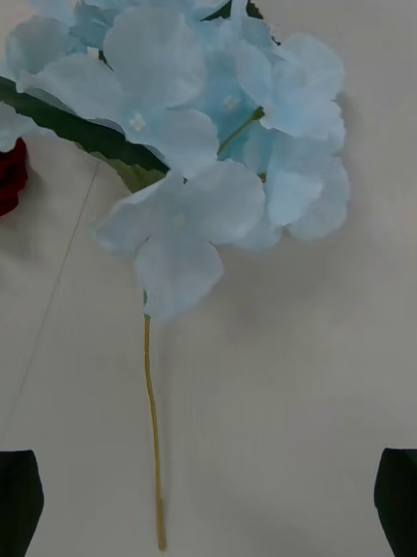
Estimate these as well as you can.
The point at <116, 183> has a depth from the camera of 229 millimetres.
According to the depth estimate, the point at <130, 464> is 247 millimetres from the camera.
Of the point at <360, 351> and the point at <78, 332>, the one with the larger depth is the point at <78, 332>.
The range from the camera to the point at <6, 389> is 273 millimetres.
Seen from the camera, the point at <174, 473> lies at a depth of 238 millimetres.
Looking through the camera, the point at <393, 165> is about 184 millimetres away.
